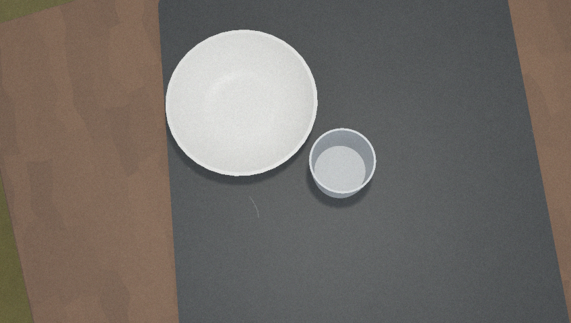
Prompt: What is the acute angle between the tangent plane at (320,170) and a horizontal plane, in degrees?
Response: About 0°

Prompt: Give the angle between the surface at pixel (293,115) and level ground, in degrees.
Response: About 38°

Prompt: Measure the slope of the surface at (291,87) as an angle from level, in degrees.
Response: About 39°

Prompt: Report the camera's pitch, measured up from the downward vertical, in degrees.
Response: About 12°

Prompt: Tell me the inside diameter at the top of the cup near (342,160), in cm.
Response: About 5.0 centimeters

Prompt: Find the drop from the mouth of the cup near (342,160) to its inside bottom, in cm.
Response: About 4.3 centimeters

